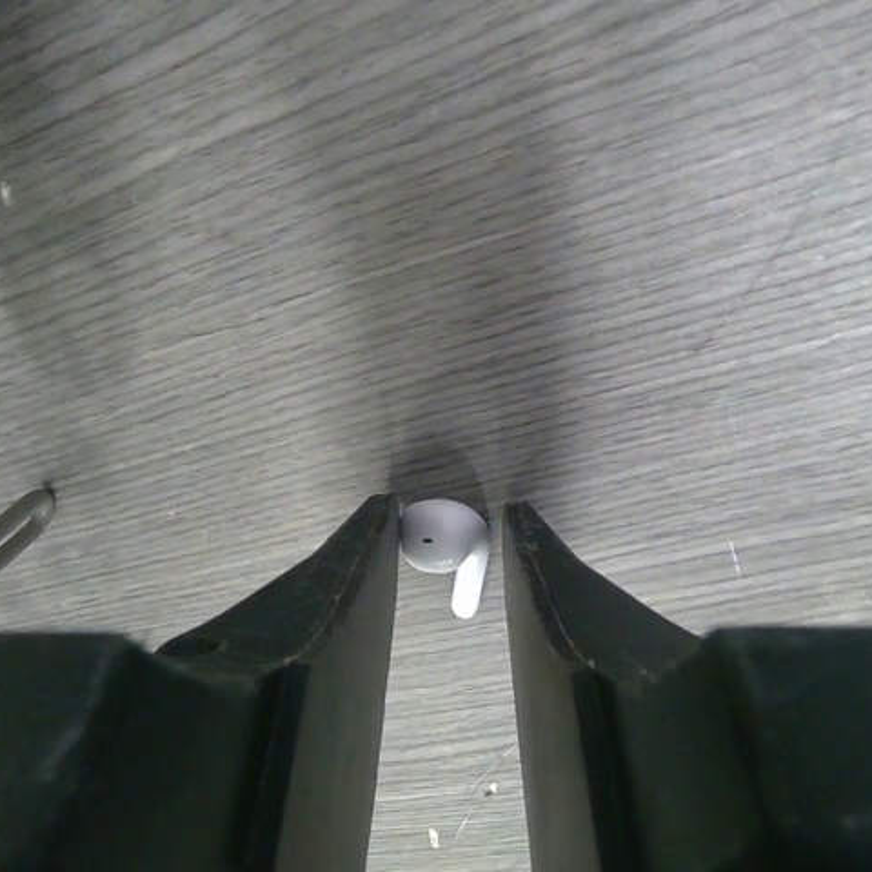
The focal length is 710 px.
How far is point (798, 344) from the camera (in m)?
0.125
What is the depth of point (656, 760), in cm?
4.4
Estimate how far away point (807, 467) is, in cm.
13.5
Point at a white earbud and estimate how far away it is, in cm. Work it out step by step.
Location: (444, 531)
Edges: (407, 559), (487, 559)
Apparent span = 487 - 407 = 80 px
Actual span ≈ 1.7 cm
Distance from the camera = focal length * actual span / apparent span = 710 * 1.7 / 80 = 15.1 cm
